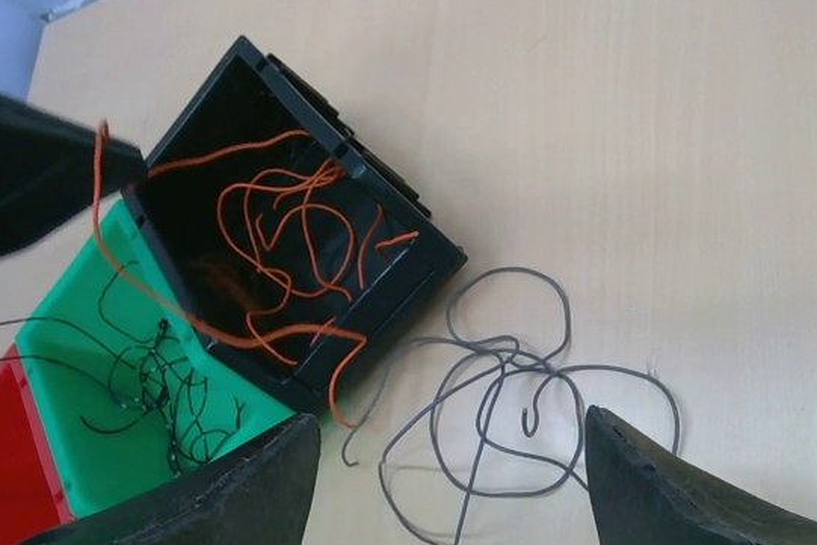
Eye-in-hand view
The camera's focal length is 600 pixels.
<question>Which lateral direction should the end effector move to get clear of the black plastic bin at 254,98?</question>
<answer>Right</answer>
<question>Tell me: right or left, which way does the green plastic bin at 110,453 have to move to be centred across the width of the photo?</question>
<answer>Right</answer>
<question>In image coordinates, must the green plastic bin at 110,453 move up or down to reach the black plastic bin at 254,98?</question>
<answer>Up</answer>
